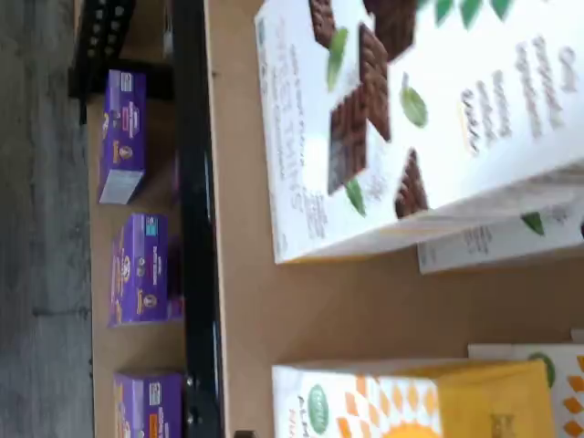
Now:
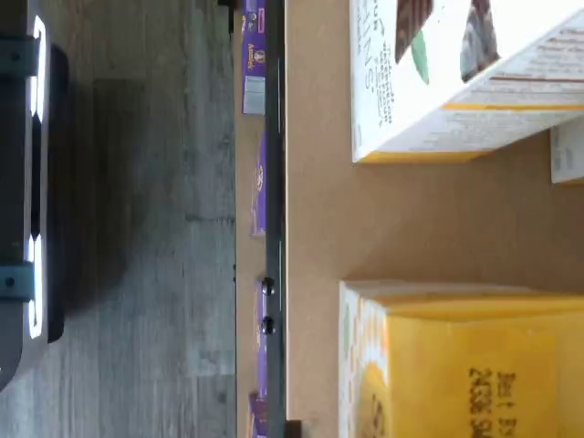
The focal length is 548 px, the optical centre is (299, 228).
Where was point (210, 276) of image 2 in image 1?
[61, 374]
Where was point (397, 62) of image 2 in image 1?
[329, 194]
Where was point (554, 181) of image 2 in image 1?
[422, 272]
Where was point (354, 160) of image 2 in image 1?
[277, 261]
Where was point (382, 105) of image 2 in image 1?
[313, 223]
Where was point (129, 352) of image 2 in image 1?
out of view
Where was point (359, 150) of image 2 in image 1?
[284, 253]
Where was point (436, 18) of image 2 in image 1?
[371, 173]
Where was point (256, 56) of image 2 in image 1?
[121, 151]
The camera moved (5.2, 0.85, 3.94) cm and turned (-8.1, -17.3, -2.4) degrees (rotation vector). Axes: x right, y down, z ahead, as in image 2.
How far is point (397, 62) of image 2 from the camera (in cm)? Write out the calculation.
In image 1: (329, 194)
Lens distortion: small
Without the rotation = (329, 194) rotated by (8.1, 17.3, 2.4) degrees = (509, 115)
Shift in x = 509 - 397 = 112 px
Pixels from centre = 509 - 299 = 210 px
Depth = (focal length * move right - pixels from centre * move ahead) / shift = (548 * 5.2 - 210 * 3.94) / 112 = (2849.6 - 827.4) / 112 = 2022.2 / 112 = 18.1 cm
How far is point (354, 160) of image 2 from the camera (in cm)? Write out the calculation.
In image 1: (277, 261)
Lens distortion: small
Without the rotation = (277, 261) rotated by (8.1, 17.3, 2.4) degrees = (446, 185)
Shift in x = 446 - 354 = 92 px
Pixels from centre = 446 - 299 = 147 px
Depth = (focal length * move right - pixels from centre * move ahead) / shift = (548 * 5.2 - 147 * 3.94) / 92 = (2849.6 - 579.18) / 92 = 2270.42 / 92 = 24.7 cm
